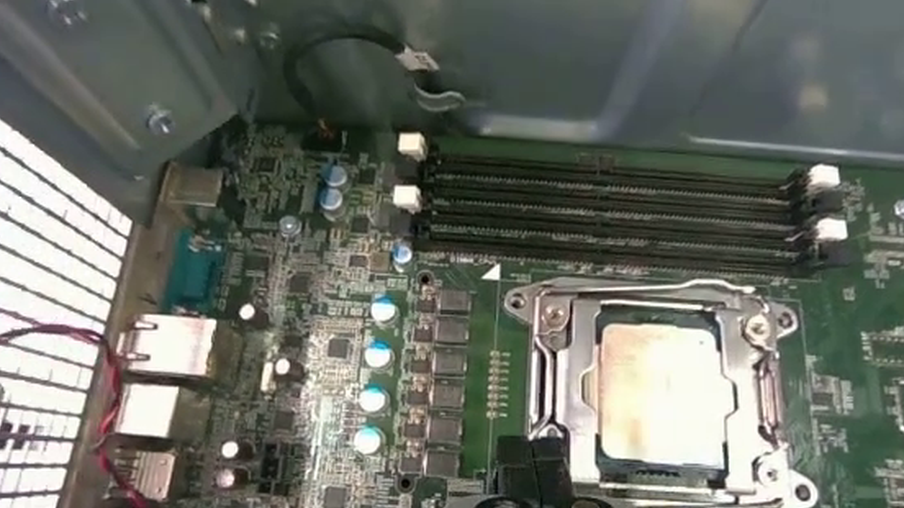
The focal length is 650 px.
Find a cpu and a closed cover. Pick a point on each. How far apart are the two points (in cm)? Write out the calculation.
Cpu: pixel (659, 387), depth ~ 20.9 cm
Closed cover: pixel (767, 390), depth ~ 21.2 cm
Gap in the image plane ~ 3.6 cm
Depth gap = 21.2 - 20.9 = 0.3 cm
Straight-line distance = sqrt(gap in the image plane**2 + depth gap**2) = sqrt(3.6**2 + 0.3**2) = 3.6 cm
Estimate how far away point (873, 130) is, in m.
0.230
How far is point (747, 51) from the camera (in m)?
0.193
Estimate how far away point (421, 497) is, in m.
0.201
